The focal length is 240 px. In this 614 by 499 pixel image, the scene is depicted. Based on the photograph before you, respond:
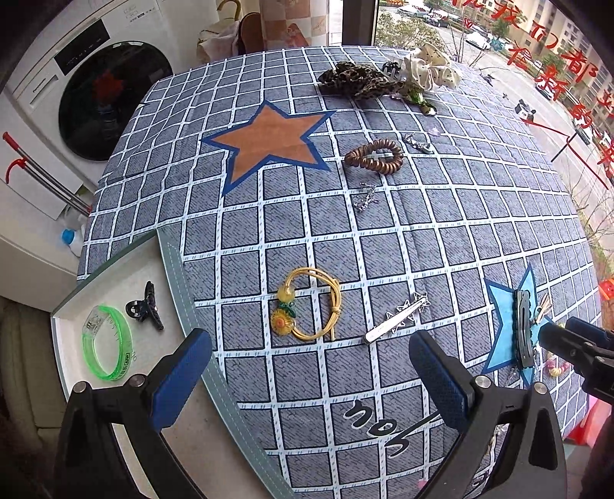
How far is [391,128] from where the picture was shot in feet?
0.791

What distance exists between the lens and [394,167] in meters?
0.209

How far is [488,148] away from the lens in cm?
23.4

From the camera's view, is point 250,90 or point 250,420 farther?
point 250,90

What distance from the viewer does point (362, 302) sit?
180 millimetres

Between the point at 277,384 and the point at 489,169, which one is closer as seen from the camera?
the point at 277,384

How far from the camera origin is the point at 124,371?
0.156 m

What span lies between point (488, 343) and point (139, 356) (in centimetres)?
32.1

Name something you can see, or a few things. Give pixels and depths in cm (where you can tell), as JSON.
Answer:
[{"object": "yellow cord bracelet", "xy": [311, 303]}, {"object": "silver star hair clip", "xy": [397, 318], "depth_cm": 16.9}, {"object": "green bangle", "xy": [105, 352]}, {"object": "white scrunchie", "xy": [429, 69]}, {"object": "washing machine", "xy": [107, 96]}, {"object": "leopard scrunchie", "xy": [356, 80], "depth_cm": 23.1}]

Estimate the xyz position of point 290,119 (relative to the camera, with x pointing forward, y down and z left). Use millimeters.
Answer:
(249, -172, 23)

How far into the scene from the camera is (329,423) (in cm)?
15.0

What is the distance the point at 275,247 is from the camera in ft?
0.647

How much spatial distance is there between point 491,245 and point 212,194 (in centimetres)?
28.9

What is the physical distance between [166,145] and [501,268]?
42.2 cm

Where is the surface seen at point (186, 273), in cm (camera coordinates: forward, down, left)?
(19.3, 1.0, 11.1)

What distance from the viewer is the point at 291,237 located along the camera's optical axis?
200 mm

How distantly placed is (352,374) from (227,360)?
0.321 ft

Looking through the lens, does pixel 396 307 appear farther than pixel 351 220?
No
